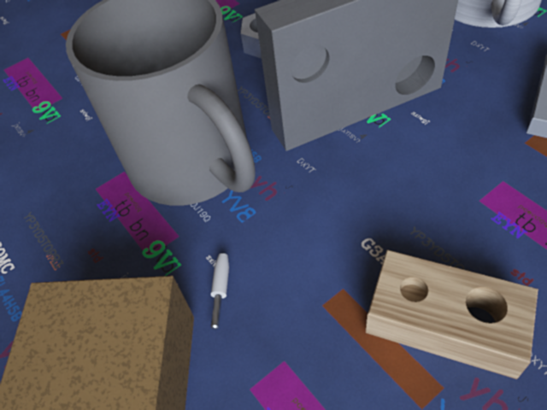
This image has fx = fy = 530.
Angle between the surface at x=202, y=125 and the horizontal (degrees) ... 90
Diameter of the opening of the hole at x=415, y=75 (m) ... 0.029
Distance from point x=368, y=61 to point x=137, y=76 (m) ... 0.134
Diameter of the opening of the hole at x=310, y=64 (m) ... 0.023
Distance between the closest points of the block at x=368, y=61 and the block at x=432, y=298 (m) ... 0.099
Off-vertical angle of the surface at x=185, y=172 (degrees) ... 0
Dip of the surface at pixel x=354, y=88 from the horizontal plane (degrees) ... 90
